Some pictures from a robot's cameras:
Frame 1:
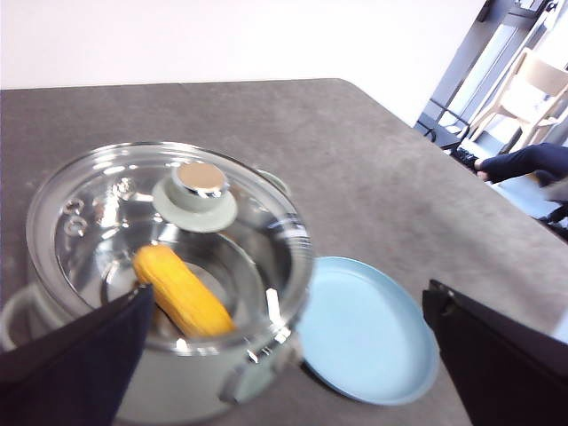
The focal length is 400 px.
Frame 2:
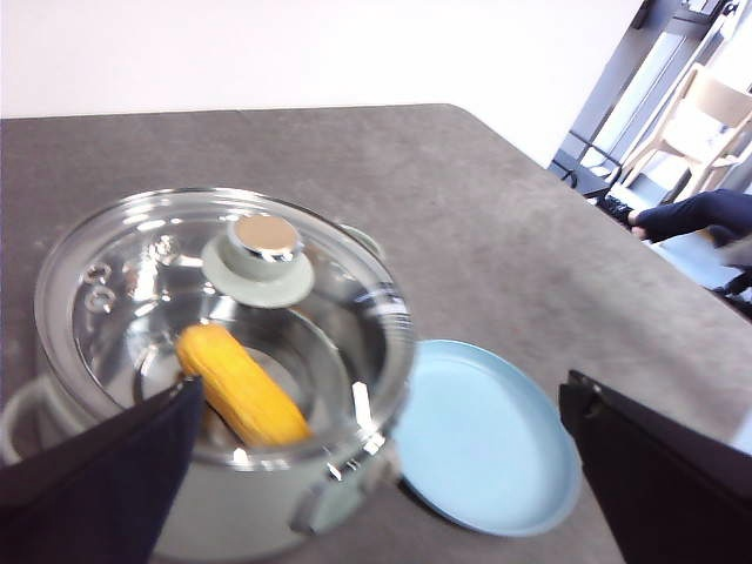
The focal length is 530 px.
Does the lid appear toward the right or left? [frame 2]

Left.

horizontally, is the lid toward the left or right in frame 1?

Left.

